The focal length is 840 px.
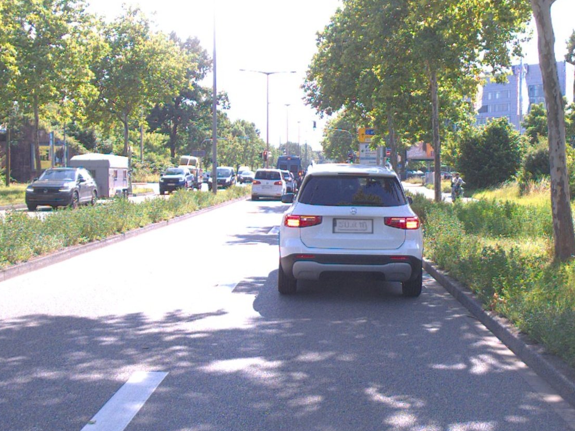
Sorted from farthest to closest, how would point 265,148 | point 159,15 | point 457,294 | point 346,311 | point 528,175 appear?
point 265,148 > point 159,15 > point 528,175 > point 457,294 > point 346,311

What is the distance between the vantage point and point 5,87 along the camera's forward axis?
3949 cm

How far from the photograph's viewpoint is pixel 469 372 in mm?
6598

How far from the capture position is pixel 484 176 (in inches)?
2298

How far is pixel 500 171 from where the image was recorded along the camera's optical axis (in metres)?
59.1

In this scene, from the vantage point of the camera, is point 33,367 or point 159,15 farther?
point 159,15

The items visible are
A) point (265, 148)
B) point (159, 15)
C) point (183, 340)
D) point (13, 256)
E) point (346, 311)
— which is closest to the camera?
point (183, 340)

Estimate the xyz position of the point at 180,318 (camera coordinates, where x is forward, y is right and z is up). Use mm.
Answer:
(8974, -1115, -1023)

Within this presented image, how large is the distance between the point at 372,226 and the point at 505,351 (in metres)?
3.01

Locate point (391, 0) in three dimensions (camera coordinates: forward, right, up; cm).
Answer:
(2553, 318, 632)

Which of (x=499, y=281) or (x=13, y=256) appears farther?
(x=13, y=256)

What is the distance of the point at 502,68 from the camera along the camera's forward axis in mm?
28998

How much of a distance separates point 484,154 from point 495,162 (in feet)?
3.68

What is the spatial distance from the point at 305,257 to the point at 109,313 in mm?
2294

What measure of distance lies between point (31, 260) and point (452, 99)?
99.3ft

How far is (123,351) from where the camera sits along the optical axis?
290 inches

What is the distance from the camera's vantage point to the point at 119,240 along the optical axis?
1821cm

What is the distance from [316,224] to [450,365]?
11.5 ft

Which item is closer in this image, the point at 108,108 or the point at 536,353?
the point at 536,353

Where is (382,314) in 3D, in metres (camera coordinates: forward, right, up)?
(9.29, 1.05, -1.04)

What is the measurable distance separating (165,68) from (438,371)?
5425 cm

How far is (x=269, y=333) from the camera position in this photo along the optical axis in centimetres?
814

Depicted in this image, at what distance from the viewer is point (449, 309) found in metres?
9.75
